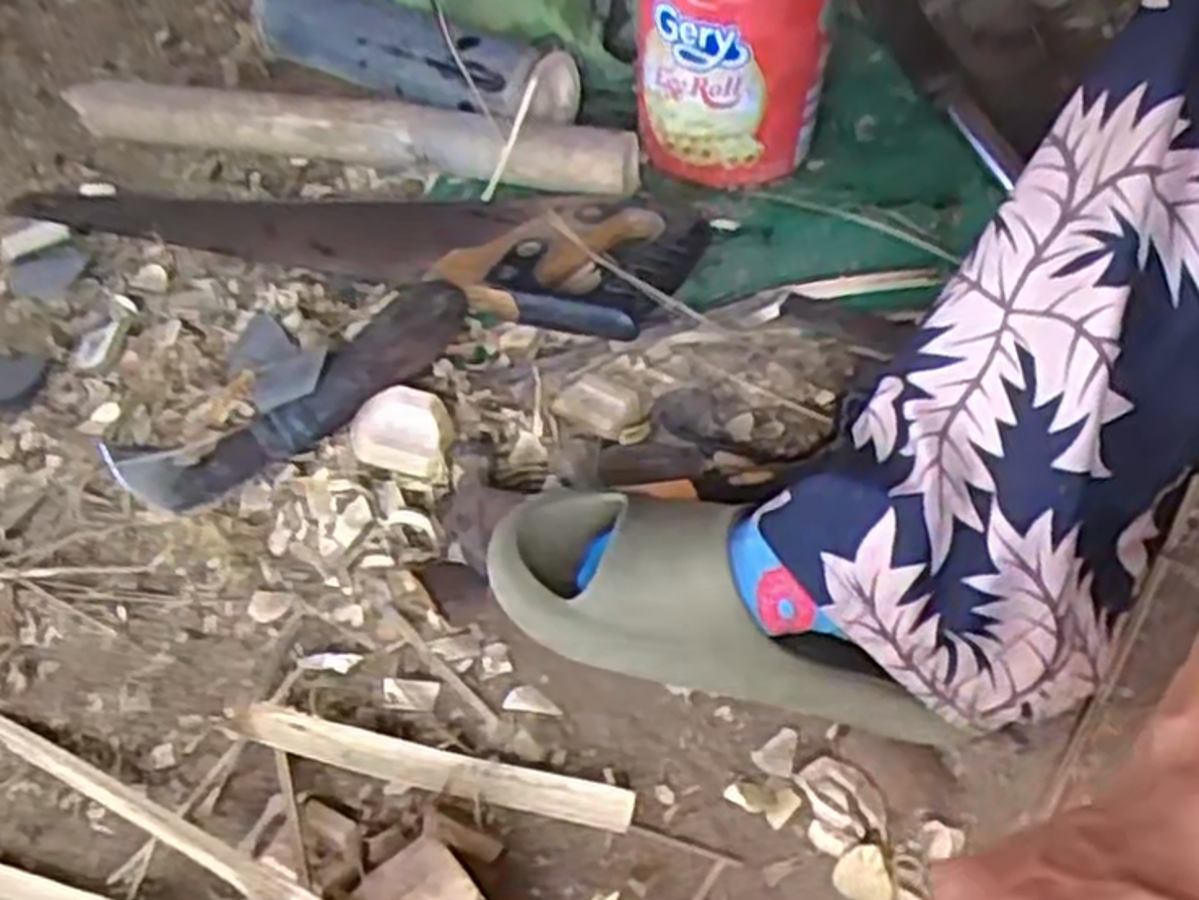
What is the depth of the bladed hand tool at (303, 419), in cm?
64.1
